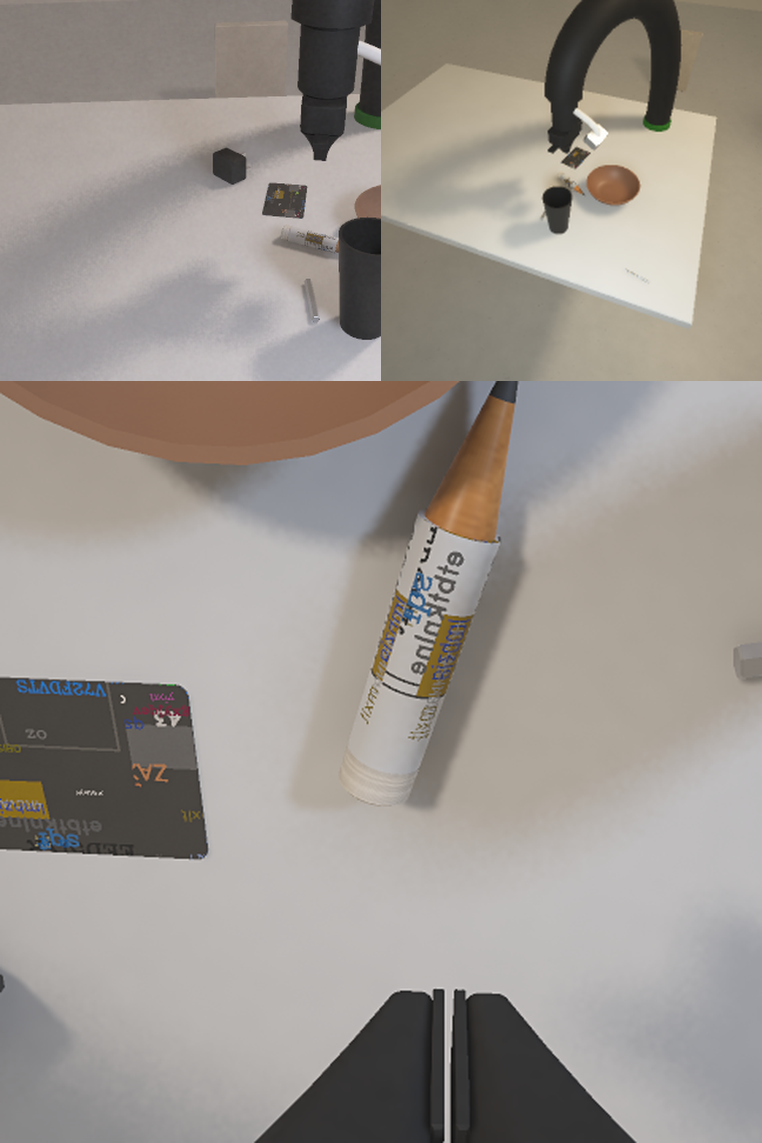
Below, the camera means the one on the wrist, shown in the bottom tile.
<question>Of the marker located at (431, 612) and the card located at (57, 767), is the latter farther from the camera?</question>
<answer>yes</answer>
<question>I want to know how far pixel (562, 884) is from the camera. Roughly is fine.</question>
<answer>I'd estimate 23 centimetres.</answer>
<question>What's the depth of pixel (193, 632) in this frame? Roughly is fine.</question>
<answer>The camera is 21 centimetres from pixel (193, 632).</answer>
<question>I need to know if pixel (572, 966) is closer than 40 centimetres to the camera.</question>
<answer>yes</answer>
